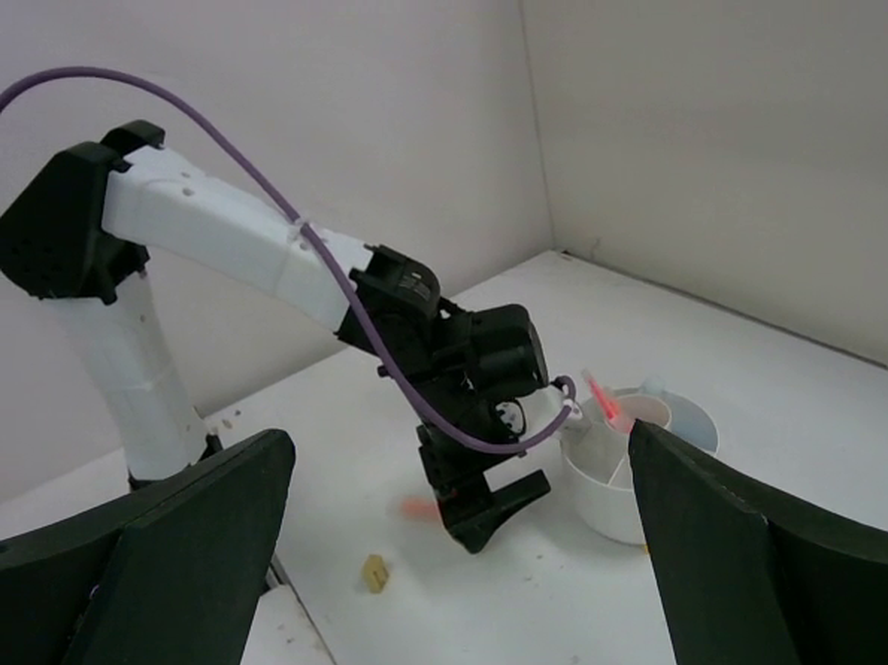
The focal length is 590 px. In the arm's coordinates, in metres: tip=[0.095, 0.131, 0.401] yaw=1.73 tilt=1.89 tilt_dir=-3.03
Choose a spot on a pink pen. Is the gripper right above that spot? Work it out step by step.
Pink pen: at (605, 400)
Going straight down, the gripper lands: below the picture
Gap right in the picture ≈ 0.084 m
Gap up in the picture ≈ 0.334 m
Picture right, in the arm's axes = (cos(yaw), sin(yaw)) = (cos(1.73), sin(1.73)) = (-0.159, 0.987)
Picture up, in the arm's axes = (-sin(yaw), cos(yaw)) = (-0.987, -0.159)
Move = gap right * picture right + gap up * picture up = 0.084 * (-0.159, 0.987) + 0.334 * (-0.987, -0.159) = (-0.343, 0.030) m
Target = tip + move = (0.095, 0.131) + (-0.343, 0.030) = (-0.248, 0.161) m
Length of the move = sqrt((-0.343)^2 + 0.030^2) = 0.344 m
Lined up (within 0.02 m)? 0.344 >= 0.02, so no
